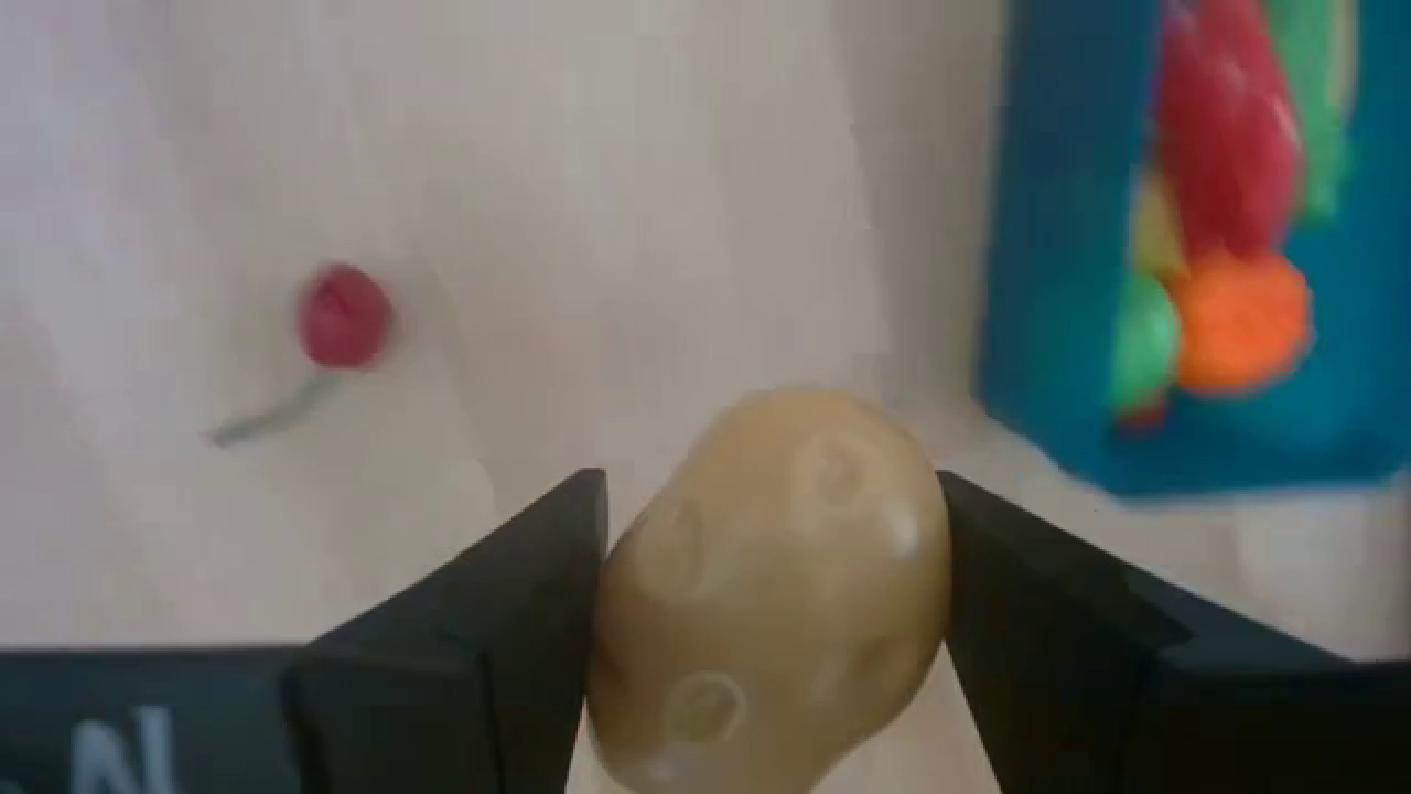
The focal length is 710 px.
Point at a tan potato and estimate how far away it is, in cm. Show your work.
Location: (777, 592)
Endpoints: (600, 591), (949, 591)
Apparent size = 949 - 600 = 349 px
Real size ≈ 4.4 cm
Depth = focal length · real size / apparent size = 710 · 4.4 / 349 = 9.0 cm
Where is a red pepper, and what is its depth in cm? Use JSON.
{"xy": [1226, 122], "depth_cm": 18.6}
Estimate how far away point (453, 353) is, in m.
0.21
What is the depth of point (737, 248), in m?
0.23
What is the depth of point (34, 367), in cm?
18.9
